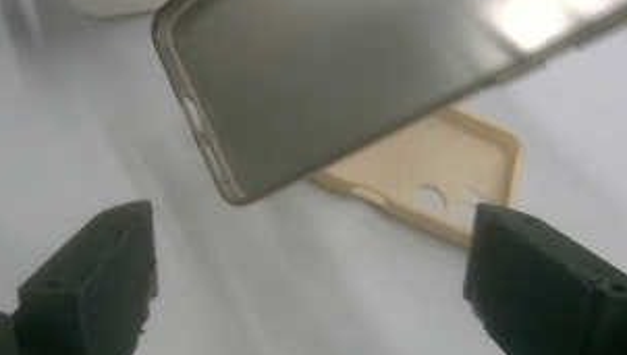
Question: Please report the distance between the lens and the beige phone case seen at [445, 171]. Answer in centimeters. Number only.
Answer: 25.5

Question: Could you figure out which of the spot at pixel [5, 283] and the spot at pixel [77, 200] is farther away?
Answer: spot at pixel [77, 200]

Question: For this image, is the spot at pixel [121, 196] less than 40 cm away from the camera? Answer yes or no.
Answer: yes

Question: Is the spot at pixel [59, 312] more in the foreground than the spot at pixel [246, 260]? Answer yes or no.
Answer: yes

Question: Range to the spot at pixel [169, 304] in centimeters? Number only.
Answer: 18.3

Question: The spot at pixel [239, 225] — depth in centimeters? Number only.
Answer: 21.0

